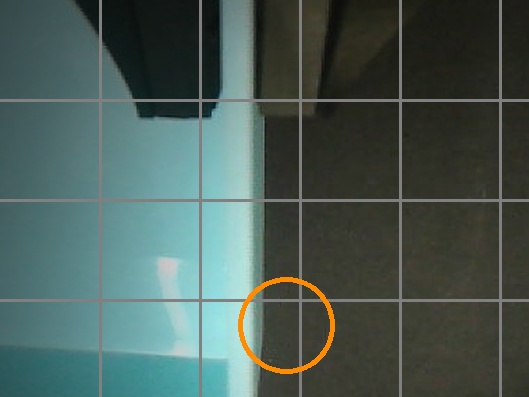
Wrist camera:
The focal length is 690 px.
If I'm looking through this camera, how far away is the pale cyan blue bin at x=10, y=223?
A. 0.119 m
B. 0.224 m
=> B
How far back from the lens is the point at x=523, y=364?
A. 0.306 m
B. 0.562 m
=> B
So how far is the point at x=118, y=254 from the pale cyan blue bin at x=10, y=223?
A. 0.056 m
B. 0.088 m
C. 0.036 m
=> C
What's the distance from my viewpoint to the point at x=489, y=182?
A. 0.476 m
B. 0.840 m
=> A
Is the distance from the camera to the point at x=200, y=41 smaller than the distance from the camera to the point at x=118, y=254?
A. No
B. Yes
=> B
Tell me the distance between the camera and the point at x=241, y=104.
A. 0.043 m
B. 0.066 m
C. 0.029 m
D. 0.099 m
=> D
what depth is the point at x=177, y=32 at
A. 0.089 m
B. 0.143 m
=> A
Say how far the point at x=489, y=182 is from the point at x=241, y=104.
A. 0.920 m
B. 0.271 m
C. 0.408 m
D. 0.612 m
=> C
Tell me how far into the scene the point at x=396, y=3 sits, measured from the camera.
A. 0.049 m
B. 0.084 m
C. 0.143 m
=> B
